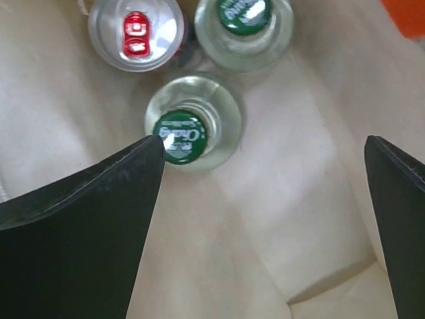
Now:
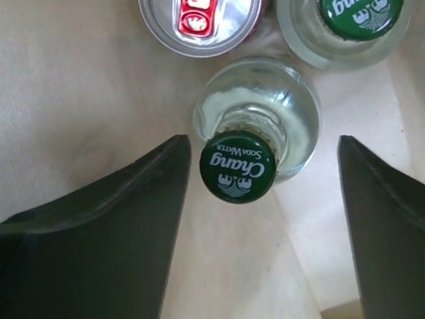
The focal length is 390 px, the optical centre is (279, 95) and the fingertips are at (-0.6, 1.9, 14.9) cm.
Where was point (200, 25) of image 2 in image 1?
[139, 48]
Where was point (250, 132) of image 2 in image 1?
[185, 110]
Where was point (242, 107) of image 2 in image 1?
[179, 101]
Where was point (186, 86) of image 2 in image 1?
[136, 103]
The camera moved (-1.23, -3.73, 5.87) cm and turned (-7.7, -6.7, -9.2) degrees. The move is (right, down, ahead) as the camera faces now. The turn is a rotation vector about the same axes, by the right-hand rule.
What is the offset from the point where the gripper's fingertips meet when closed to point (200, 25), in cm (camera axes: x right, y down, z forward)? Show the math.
Same point in image 1: (139, 48)
Lens distortion: small
Without the rotation = (139, 48) rotated by (7.7, 6.7, 9.2) degrees = (199, -22)
Shift in y = -22 - 25 = -47 px
Pixels from centre = -22 - 95 = -117 px
Depth = (focal length × move down - pixels from centre × move ahead) / shift = (390 × (-3.73) - (-117) × 5.87) / (-47) = (-1454.7 - (-686.79)) / (-47) = -767.91 / (-47) = 16.3 cm
Right of the camera = (x - centre x) × depth / focal length = (200 - 279) × 16.3 / 390 = -3.3 cm
Down from the camera = (y - centre y) × depth / focal length = (25 - 95) × 16.3 / 390 = -2.9 cm
From the fingertips = (right, down, depth) - fingertips = (-3.3, -2.9, 16.3) - (-0.6, 1.9, 14.9) = (-2.7, -4.8, 1.4) cm
Between the fingers? no
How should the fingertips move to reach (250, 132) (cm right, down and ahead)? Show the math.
Same point in image 1: (185, 110)
Lens distortion: small
Without the rotation = (185, 110) rotated by (7.7, 6.7, 9.2) degrees = (235, 46)
Shift in y = 46 - 132 = -86 px
Pixels from centre = 46 - 95 = -49 px
Depth = (focal length × move down - pixels from centre × move ahead) / shift = (390 × (-3.73) - (-49) × 5.87) / (-86) = (-1454.7 - (-287.63)) / (-86) = -1167.07 / (-86) = 13.6 cm
Right of the camera = (x - centre x) × depth / focal length = (250 - 279) × 13.6 / 390 = -1.0 cm
Down from the camera = (y - centre y) × depth / focal length = (132 - 95) × 13.6 / 390 = 1.3 cm
From the fingertips = (right, down, depth) - fingertips = (-1.0, 1.3, 13.6) - (-0.6, 1.9, 14.9) = (-0.4, -0.6, -1.3) cm
Between the fingers? maybe
